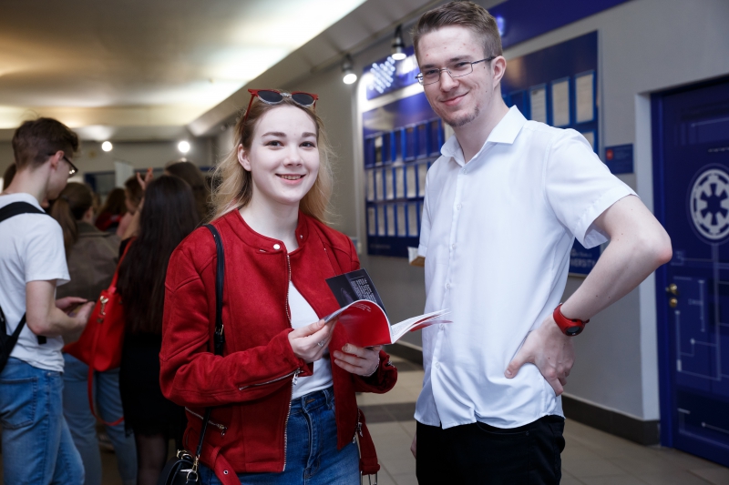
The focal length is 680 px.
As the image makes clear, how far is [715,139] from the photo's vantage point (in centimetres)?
409

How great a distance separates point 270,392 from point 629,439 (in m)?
3.82

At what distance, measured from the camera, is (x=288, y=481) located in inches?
65.2

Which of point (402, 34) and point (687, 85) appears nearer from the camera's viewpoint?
point (687, 85)

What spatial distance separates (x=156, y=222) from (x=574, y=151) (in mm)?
1915

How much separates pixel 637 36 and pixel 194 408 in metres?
3.91

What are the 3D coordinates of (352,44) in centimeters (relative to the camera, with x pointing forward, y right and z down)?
(830, -15, -242)

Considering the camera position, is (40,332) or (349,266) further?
(40,332)

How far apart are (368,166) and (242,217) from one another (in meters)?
6.76

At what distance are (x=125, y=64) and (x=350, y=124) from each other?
4.74 meters

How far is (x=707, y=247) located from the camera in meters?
4.17

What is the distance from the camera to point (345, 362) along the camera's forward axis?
62.9 inches

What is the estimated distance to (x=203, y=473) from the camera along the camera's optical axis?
167cm

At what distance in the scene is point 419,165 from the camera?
23.6 feet

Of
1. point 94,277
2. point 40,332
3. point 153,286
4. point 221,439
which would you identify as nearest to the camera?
point 221,439

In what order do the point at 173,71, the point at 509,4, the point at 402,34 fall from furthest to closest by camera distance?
the point at 173,71, the point at 402,34, the point at 509,4

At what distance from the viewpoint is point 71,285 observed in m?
3.68

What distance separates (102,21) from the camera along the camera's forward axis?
28.3ft

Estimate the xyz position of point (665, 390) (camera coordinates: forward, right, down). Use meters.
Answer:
(4.50, 1.99, 0.98)

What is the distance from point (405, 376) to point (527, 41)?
3377mm

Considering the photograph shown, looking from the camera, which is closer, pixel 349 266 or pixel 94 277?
pixel 349 266

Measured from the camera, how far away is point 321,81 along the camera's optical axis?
32.7 feet

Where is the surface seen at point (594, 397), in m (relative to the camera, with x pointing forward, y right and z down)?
(4.91, 1.66, 1.12)
